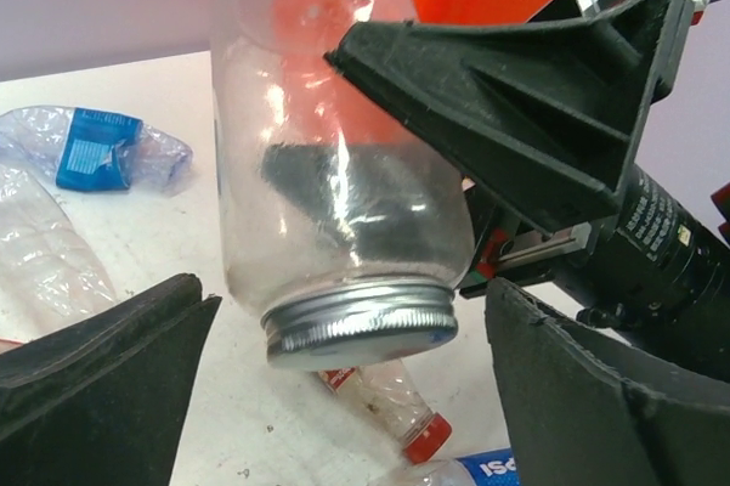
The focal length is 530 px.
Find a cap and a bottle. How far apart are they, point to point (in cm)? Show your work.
Cap: at (433, 438), depth ≈ 39.6 cm
Bottle: at (92, 150), depth ≈ 51.9 cm
Offset across the image ≈ 39.8 cm
Depth offset = 51.9 - 39.6 = 12.3 cm
Distance = √(offset across the image² + depth offset²) = √(39.8² + 12.3²) = 41.7 cm
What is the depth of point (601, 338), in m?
0.097
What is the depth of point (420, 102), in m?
0.132
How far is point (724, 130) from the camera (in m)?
0.587
